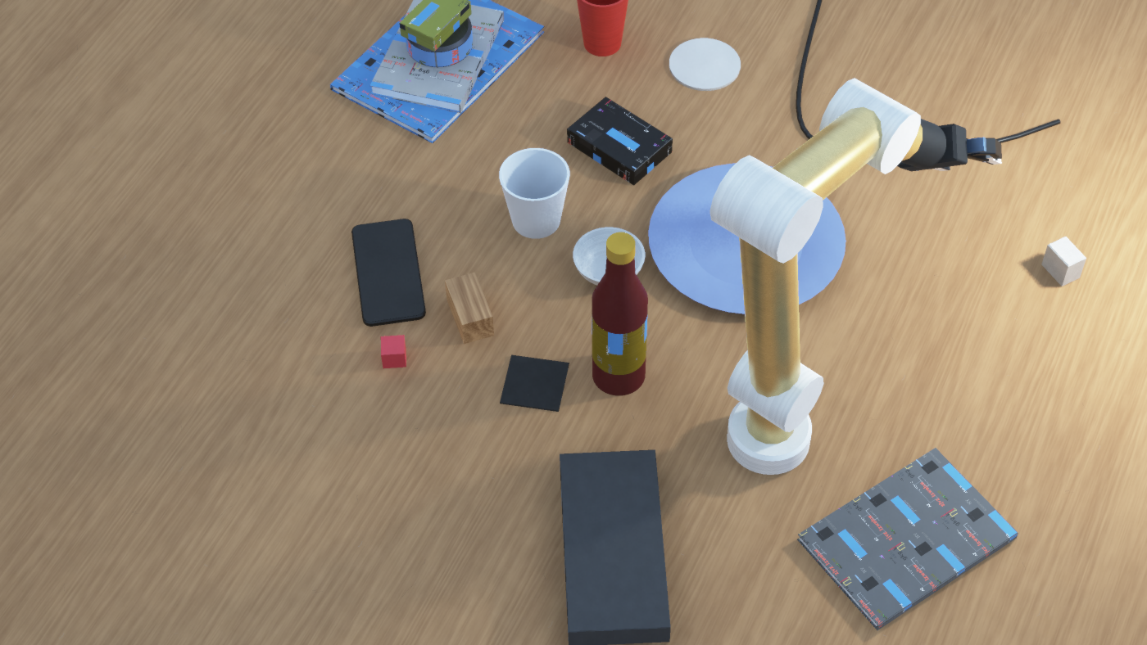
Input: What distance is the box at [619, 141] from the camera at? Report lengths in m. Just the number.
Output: 2.27
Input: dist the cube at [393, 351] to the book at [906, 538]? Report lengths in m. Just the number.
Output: 0.60
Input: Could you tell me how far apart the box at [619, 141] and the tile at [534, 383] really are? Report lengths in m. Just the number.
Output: 0.36
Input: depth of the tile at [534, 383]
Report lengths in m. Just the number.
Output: 2.08
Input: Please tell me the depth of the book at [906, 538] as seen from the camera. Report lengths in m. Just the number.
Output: 1.94
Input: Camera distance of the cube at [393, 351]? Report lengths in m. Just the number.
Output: 2.08
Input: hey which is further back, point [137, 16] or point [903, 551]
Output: point [137, 16]
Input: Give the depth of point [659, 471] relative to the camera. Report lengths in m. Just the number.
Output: 2.01
